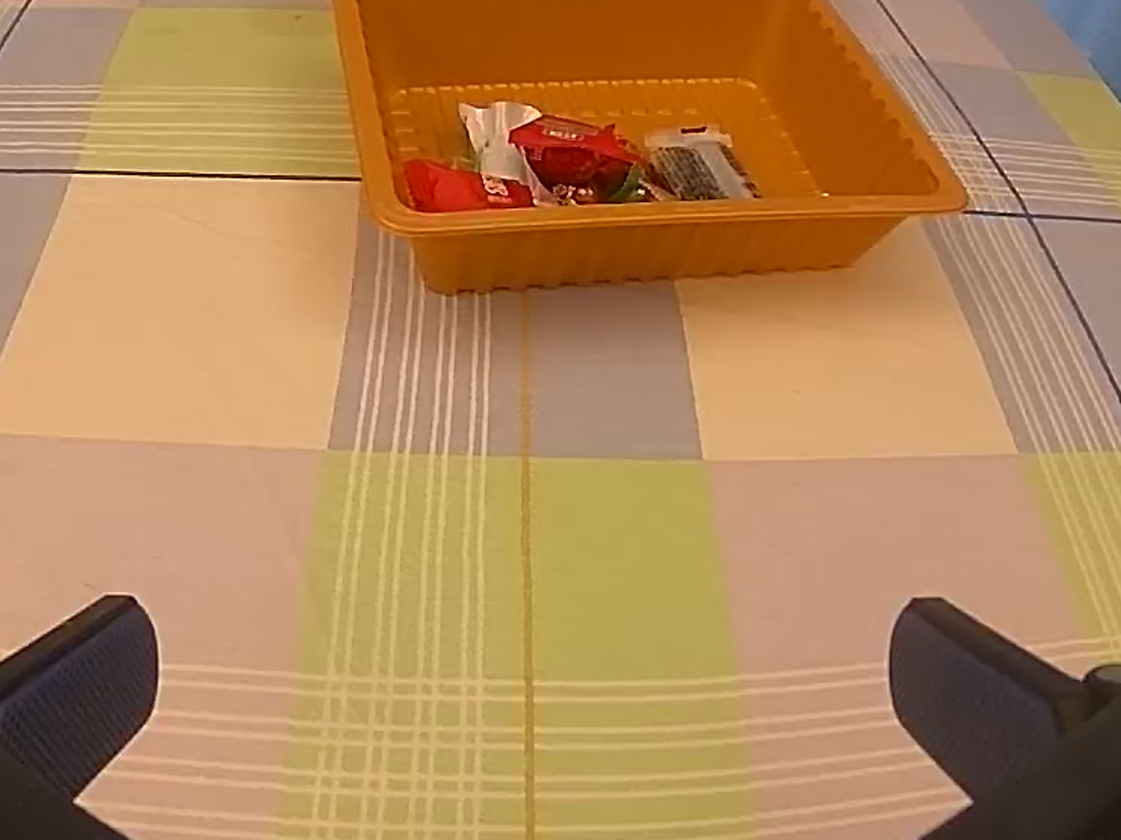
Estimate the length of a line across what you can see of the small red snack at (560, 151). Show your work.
Physical span ≈ 6.0 cm
Edges: (510, 140), (632, 168)
Apparent span = sqrt((632 - 510)^2 + (168 - 140)^2) = 125 px
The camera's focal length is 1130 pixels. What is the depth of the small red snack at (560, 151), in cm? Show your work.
Distance from the camera = focal length * physical span / apparent span = 1130 * 6.0 / 125 = 54.2 cm
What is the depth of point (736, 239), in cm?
49.7
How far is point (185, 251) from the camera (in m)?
0.50
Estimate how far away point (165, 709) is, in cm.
34.0
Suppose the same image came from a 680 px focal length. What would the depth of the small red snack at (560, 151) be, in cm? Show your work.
Distance from the camera = focal length * physical span / apparent span = 680 * 6.0 / 125 = 32.6 cm
